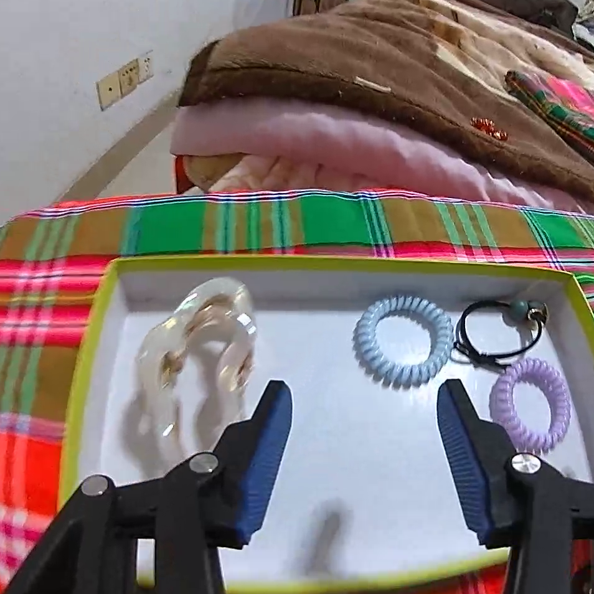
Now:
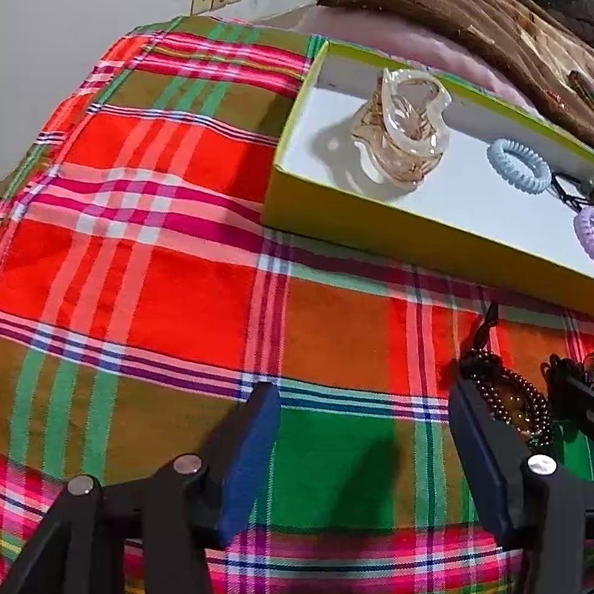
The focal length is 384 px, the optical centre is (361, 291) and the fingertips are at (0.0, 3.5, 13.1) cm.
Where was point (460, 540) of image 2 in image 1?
out of view
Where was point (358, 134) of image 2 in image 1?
[156, 408]
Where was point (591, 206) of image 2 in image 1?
[519, 357]
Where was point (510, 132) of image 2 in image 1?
[390, 284]
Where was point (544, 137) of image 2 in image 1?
[441, 274]
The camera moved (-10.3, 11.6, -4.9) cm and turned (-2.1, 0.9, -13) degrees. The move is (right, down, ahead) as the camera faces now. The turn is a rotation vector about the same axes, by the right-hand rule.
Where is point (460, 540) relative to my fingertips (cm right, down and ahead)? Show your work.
In image 1: out of view, so can't triangulate
Estimated depth ≈ 12.1 cm
Right of the camera ≈ 3.8 cm
Down from the camera ≈ 9.5 cm
Offset = (right, down, depth) − fingertips = (3.8, 9.5, 12.1) − (0.0, 3.5, 13.1) = (3.8, 6.0, -1.0) cm
Would the fingertips close on that exact spot? no
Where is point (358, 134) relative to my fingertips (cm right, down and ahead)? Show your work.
In image 1: (156, 408)
Lens distortion: too large to triangulate
Estimated depth ≈ 20.5 cm
Right of the camera ≈ -0.2 cm
Down from the camera ≈ -8.9 cm
Offset = (right, down, depth) − fingertips = (-0.2, -8.9, 20.5) − (0.0, 3.5, 13.1) = (-0.2, -12.4, 7.4) cm
Would the fingertips close on that exact spot? no
